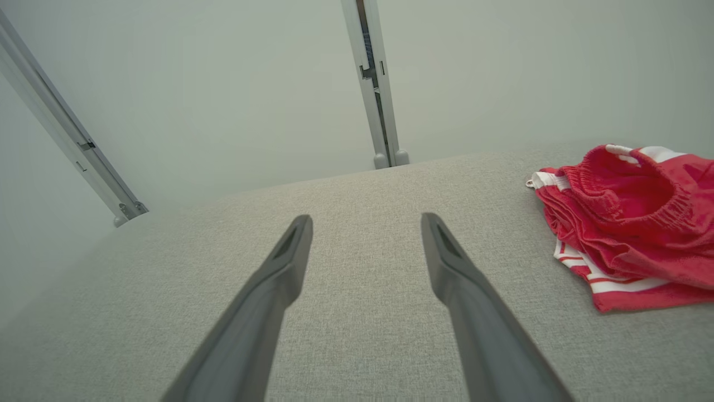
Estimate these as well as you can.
please estimate depth for the surface at column 529, row 201
(Unit: centimeters) Answer in JSON.
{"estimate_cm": 34.1}

Give me the depth of the garment near column 630, row 223. (Unit: centimeters) Answer in JSON.
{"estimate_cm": 21.9}

How far does the camera sit from the surface at column 179, row 276? (Unit: centimeters) Answer in JSON.
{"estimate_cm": 37.7}

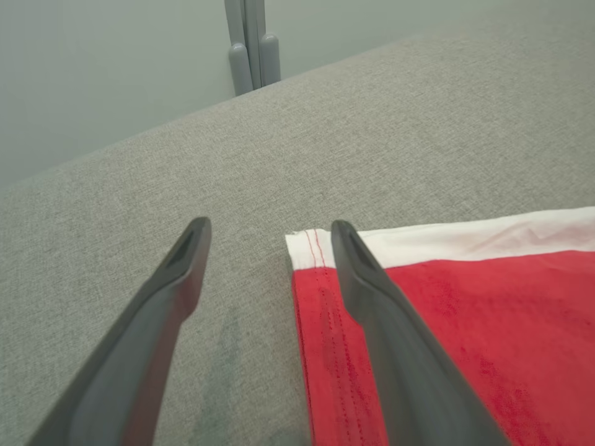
please estimate depth for the surface at column 76, row 88
(Unit: centimeters) Answer in JSON.
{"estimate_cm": 46.6}

Give me the depth of the surface at column 448, row 228. (Unit: centimeters) Answer in JSON.
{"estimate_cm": 17.5}

How far does the camera sit from the shorts near column 515, row 322? (Unit: centimeters) Answer in JSON.
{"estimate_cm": 14.9}

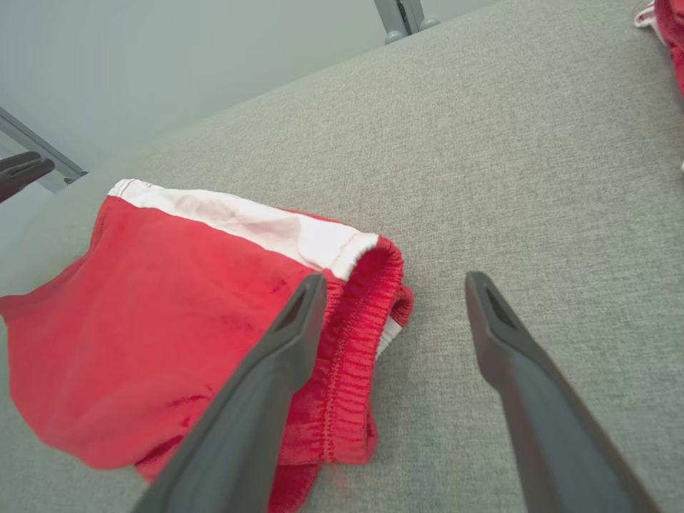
please estimate depth for the shorts near column 161, row 314
(Unit: centimeters) Answer in JSON.
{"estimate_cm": 21.1}

Give me the depth of the surface at column 424, row 450. (Unit: centimeters) Answer in JSON.
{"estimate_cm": 13.5}

How far does the camera sit from the surface at column 113, row 388? (Unit: centimeters) Answer in JSON.
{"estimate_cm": 19.7}

